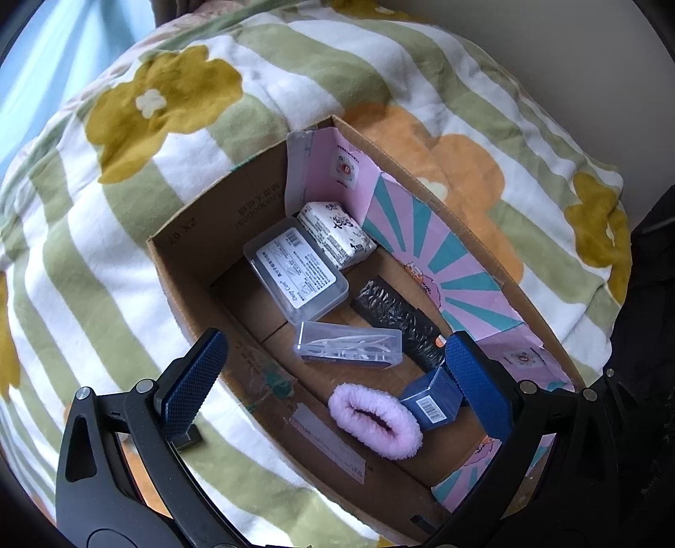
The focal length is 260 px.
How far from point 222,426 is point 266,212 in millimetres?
211

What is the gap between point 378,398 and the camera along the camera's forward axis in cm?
16.8

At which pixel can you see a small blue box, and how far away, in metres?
(433, 401), 0.166 metres

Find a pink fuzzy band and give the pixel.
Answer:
(376, 420)

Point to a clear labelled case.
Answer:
[295,274]

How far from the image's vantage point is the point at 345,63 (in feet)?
0.825

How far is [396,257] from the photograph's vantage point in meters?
0.242

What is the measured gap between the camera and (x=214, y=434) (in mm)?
194

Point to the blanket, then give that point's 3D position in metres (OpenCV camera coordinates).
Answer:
(127, 211), at (-0.223, -0.051, 0.207)

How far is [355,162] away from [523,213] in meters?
0.234

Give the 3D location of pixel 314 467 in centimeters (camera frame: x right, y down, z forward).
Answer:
(-1.2, 11.2, 10.7)

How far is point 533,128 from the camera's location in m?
0.313

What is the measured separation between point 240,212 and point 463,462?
31.0cm

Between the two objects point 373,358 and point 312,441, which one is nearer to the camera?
point 312,441

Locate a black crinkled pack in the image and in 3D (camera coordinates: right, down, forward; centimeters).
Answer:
[401, 321], at (5.4, 5.2, 21.1)

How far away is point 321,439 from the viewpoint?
0.448 feet

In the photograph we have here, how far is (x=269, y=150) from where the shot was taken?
0.176 meters

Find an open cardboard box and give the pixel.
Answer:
(190,270)

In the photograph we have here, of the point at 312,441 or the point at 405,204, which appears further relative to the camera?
the point at 405,204

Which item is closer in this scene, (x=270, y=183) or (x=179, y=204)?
(x=270, y=183)

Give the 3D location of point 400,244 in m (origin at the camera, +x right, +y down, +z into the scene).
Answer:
(0.056, -0.014, 0.225)

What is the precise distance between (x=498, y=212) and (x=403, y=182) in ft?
0.593

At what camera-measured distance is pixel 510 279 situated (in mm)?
145
